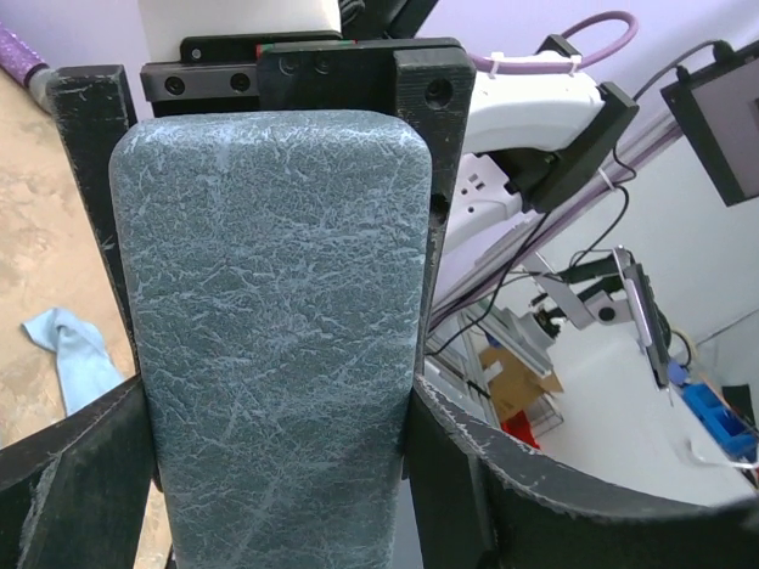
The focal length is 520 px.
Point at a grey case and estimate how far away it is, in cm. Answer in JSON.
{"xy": [271, 200], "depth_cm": 10.9}
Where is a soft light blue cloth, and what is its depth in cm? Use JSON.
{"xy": [61, 333], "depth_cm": 44.1}
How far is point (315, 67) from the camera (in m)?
0.153
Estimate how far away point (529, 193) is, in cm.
46.7
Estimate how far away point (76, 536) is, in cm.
8.8
